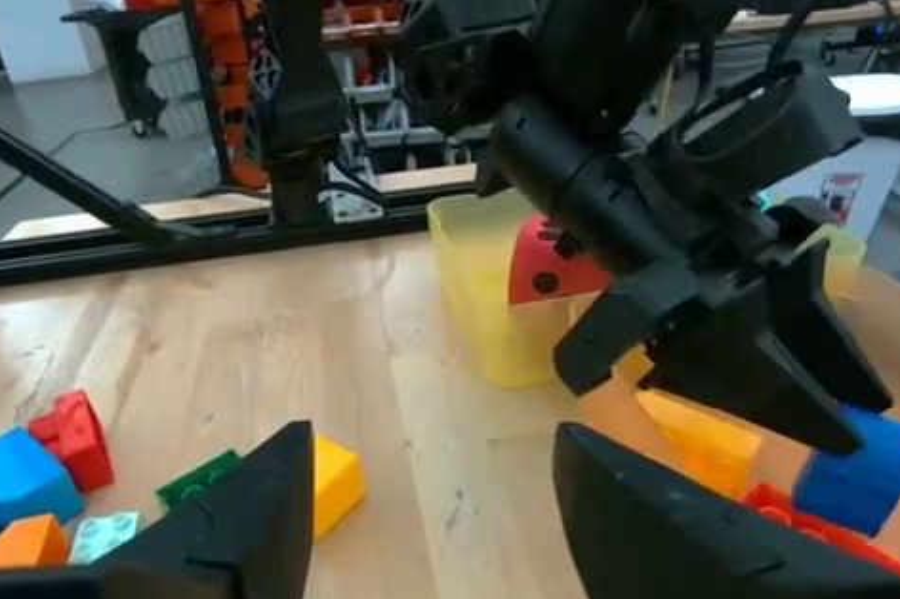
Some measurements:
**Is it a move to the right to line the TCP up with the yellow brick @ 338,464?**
no

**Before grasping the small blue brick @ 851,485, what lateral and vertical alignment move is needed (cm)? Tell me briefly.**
Just 17.9 centimeters right and 8.5 centimeters down.

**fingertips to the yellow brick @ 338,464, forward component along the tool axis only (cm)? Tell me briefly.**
18.0 centimeters forward.

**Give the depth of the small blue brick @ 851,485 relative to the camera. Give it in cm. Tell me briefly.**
24.7 centimeters or so.

